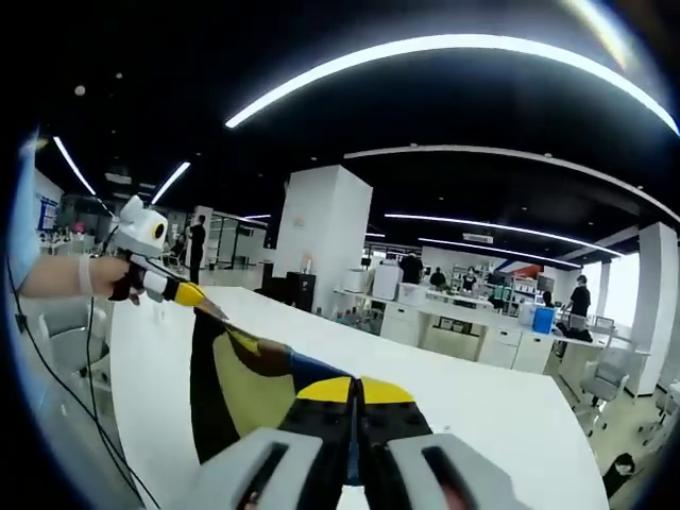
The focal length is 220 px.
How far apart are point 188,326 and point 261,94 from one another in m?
2.023

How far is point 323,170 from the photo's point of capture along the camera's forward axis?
9.924 feet

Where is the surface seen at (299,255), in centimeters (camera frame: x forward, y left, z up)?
(307.5, 74.8, 25.0)

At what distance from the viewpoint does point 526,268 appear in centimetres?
511.4

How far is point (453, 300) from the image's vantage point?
4.532m

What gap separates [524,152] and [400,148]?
5.203 ft

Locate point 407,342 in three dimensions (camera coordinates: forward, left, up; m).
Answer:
(2.380, -0.613, -0.775)

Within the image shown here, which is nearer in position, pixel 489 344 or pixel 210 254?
pixel 489 344

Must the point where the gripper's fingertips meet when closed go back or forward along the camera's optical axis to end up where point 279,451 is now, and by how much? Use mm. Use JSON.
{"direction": "back", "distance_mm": 76}

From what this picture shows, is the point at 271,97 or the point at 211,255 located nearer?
the point at 271,97

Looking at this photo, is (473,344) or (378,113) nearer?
(378,113)

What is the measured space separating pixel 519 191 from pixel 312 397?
3.971 meters

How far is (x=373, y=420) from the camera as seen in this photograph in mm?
71

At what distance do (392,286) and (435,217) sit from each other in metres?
2.849

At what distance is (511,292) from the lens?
4.587 metres

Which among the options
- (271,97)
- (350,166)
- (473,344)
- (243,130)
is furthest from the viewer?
(473,344)

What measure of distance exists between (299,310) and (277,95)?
187.1 centimetres

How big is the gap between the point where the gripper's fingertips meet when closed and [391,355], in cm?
87.3

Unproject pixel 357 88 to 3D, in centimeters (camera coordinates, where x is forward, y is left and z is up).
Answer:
(157.6, -4.5, 173.0)

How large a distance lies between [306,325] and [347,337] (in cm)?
23.7

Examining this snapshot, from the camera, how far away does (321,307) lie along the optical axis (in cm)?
296.5

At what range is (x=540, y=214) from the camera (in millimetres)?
3102

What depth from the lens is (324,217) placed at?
2944 mm

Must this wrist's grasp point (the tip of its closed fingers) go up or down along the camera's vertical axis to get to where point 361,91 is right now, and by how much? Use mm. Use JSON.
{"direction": "up", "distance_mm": 1776}

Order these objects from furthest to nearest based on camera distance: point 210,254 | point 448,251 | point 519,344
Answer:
point 448,251 > point 210,254 > point 519,344

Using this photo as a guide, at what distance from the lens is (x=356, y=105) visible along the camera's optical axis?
72.12 inches

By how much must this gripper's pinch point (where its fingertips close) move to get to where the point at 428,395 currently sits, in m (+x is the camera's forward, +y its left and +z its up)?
(0.476, -0.228, -0.330)
